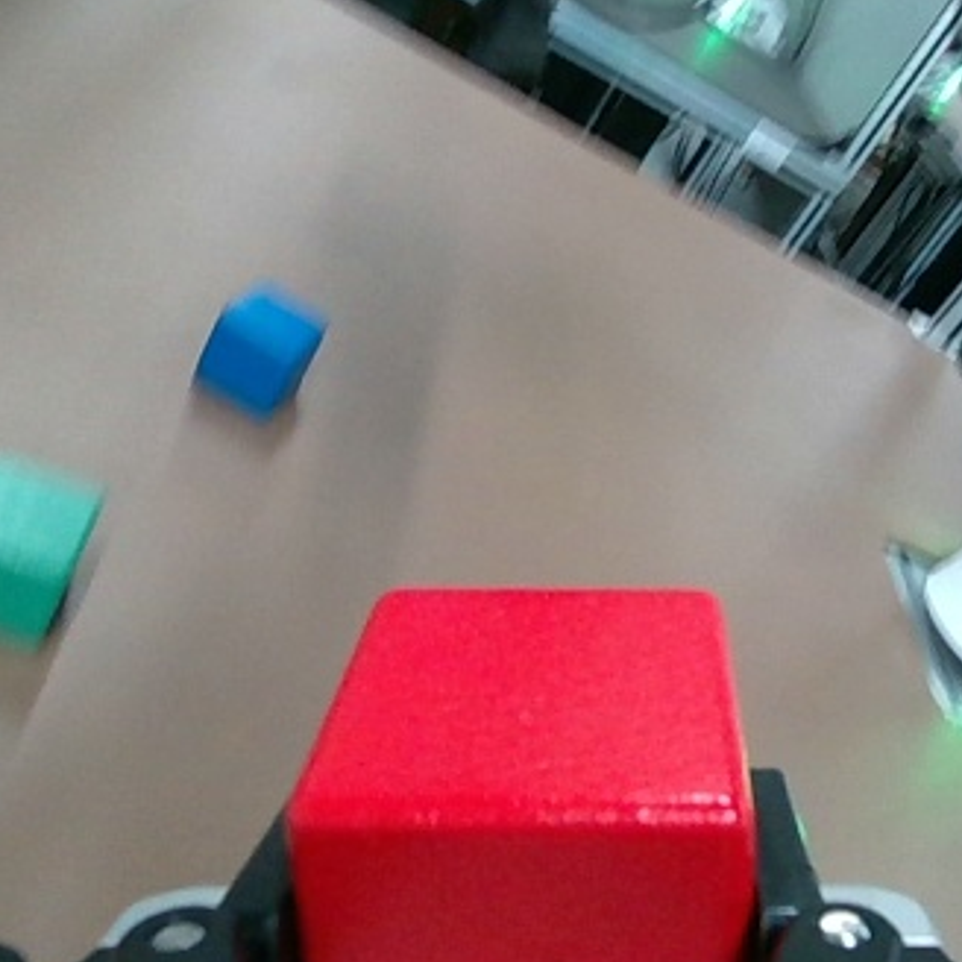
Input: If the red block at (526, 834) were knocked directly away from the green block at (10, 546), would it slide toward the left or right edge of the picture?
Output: right
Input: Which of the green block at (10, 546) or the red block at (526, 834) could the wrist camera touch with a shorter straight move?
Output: the red block
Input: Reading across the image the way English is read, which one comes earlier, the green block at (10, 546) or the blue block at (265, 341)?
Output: the green block
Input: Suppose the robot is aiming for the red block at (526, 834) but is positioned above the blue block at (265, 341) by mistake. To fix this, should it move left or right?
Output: right
